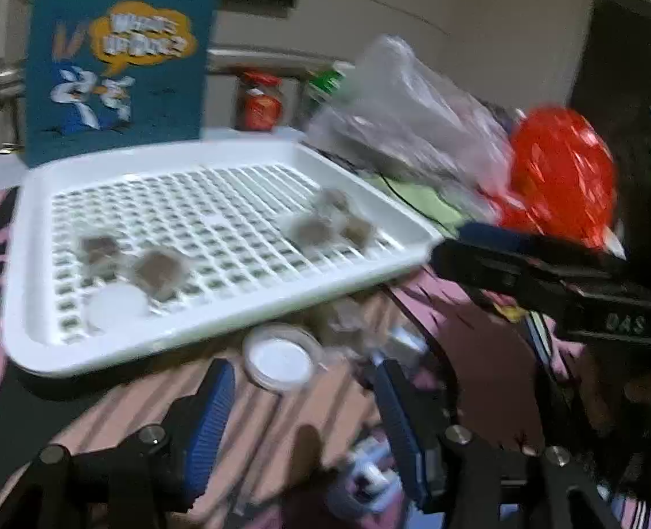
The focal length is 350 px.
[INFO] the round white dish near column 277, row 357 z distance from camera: 17.9 cm
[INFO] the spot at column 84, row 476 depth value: 5.7 cm
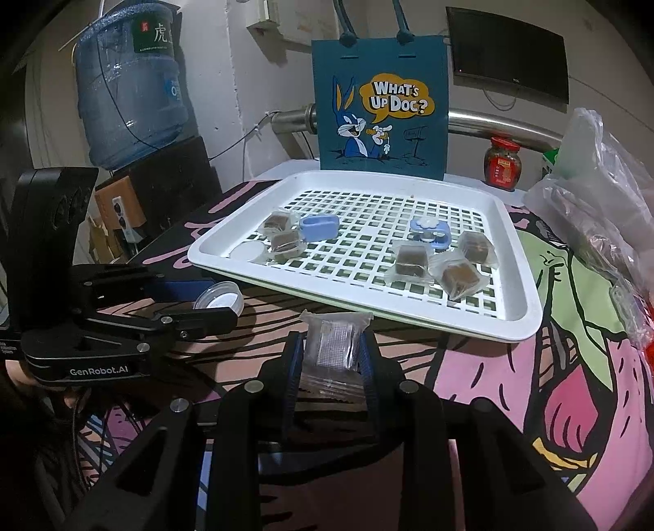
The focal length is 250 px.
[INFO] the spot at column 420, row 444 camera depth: 5.0 cm
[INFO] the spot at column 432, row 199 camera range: 32.3 cm
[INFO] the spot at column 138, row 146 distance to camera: 34.6 cm
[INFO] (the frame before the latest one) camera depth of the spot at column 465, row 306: 26.3 cm
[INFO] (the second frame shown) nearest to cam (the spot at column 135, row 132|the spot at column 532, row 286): the spot at column 532, row 286
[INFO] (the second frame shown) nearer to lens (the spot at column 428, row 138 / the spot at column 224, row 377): the spot at column 224, row 377
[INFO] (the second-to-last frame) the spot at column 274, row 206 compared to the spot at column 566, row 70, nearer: the spot at column 274, row 206
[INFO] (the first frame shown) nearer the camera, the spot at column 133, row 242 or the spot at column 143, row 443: the spot at column 143, row 443
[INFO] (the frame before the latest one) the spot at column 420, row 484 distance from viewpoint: 6.6 cm
